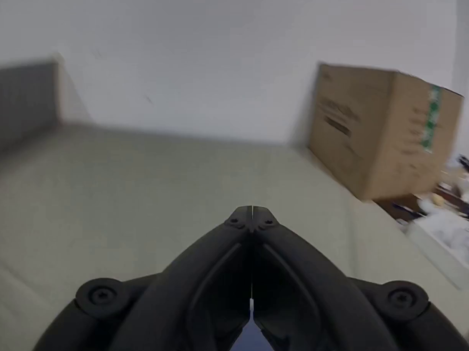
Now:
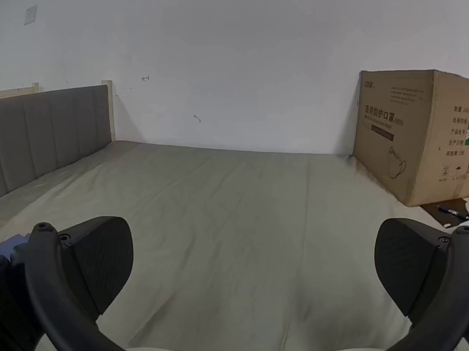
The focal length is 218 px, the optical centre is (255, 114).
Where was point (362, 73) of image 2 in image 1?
[321, 65]
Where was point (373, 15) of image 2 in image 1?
[338, 10]
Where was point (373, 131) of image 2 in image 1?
[327, 123]
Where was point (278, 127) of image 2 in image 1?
[232, 114]
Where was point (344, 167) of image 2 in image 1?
[298, 158]
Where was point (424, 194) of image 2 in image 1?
[378, 189]
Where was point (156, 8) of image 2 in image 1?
out of view
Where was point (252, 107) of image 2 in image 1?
[208, 91]
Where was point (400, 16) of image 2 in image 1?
[366, 14]
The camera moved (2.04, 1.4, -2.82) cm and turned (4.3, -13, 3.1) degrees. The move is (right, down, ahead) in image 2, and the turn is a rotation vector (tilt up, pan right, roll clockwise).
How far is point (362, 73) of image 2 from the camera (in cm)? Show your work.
Match in image 1: (321, 65)
Lens distortion: too large to triangulate
Depth by eye ≈ 113.6 cm
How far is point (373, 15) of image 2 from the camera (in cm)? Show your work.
Match in image 1: (338, 10)
Lens distortion: too large to triangulate
Depth by eye ≈ 109.5 cm
